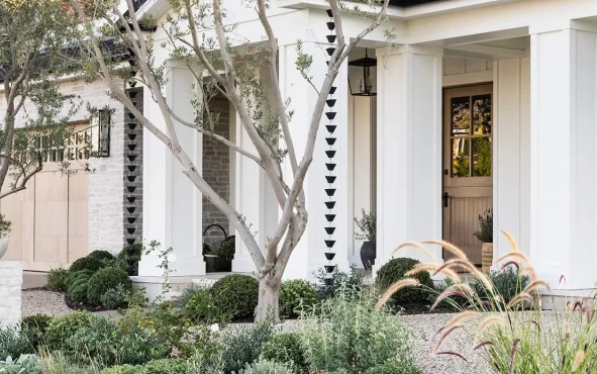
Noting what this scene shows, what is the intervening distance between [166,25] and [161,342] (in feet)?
23.2

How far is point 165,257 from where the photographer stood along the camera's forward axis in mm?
14460

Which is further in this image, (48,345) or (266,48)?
(266,48)

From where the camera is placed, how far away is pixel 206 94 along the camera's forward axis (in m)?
11.9

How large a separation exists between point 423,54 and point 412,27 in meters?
0.38

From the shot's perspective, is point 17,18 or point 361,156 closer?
point 17,18

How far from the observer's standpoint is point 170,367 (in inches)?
293

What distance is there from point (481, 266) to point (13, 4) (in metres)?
7.20

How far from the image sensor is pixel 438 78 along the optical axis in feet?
44.2

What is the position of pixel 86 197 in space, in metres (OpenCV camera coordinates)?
(-3.85, 0.19, 18.82)

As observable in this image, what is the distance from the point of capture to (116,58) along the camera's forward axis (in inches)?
554

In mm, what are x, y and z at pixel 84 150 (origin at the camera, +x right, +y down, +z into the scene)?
(-3784, -655, 18342)

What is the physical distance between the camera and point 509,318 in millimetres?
5089

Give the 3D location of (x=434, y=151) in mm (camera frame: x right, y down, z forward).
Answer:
(1798, -474, 13272)

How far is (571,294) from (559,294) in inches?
6.3

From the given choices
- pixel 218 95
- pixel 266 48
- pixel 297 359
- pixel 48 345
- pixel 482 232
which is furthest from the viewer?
pixel 218 95

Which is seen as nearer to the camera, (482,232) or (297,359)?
(297,359)

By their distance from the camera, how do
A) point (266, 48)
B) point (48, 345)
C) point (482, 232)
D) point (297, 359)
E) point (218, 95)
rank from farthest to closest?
point (218, 95)
point (482, 232)
point (266, 48)
point (48, 345)
point (297, 359)

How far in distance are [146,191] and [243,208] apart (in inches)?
71.1

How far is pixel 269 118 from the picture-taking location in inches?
450

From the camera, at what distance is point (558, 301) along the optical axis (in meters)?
11.0

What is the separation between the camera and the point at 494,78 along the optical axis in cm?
1477

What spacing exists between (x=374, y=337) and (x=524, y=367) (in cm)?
239
